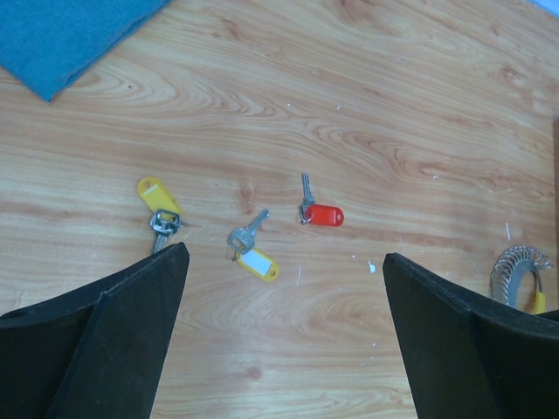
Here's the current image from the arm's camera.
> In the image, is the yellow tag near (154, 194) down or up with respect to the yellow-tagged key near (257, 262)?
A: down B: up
B: up
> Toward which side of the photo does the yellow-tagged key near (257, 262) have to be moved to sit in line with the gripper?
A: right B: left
A: right
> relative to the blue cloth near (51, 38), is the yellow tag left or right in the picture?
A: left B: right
B: right
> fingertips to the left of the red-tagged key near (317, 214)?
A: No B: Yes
B: Yes
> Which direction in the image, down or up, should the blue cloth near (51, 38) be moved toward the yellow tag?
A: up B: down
B: down
